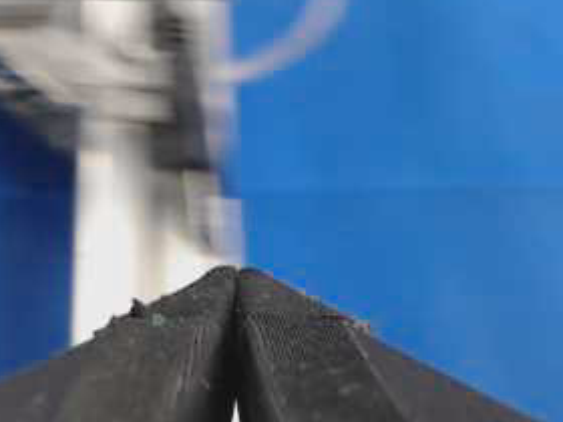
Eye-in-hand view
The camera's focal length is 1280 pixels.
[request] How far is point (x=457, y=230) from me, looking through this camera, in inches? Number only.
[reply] 12.1
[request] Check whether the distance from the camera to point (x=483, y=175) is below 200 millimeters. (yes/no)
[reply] no
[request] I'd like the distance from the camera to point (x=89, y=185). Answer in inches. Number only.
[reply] 10.4
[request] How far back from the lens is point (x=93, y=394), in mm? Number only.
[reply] 94
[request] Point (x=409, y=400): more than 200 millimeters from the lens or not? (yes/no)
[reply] no
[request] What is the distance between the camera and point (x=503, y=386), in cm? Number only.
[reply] 27.8
